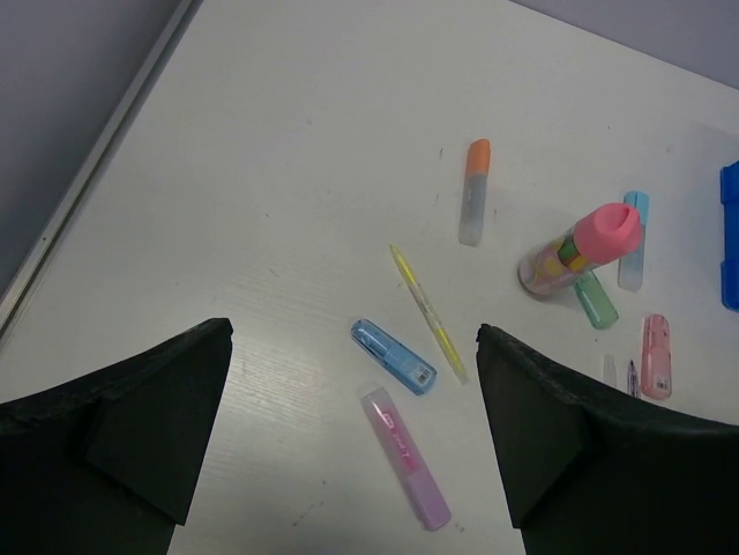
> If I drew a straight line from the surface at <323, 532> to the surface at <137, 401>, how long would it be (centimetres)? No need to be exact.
~31 cm
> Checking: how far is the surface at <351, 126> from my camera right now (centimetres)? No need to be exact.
~47 cm
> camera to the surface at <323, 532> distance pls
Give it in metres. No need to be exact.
~0.35 m
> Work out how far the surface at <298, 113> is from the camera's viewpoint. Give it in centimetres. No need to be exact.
~46 cm
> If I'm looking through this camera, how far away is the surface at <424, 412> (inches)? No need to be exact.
~16 in
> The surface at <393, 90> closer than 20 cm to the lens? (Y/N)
N
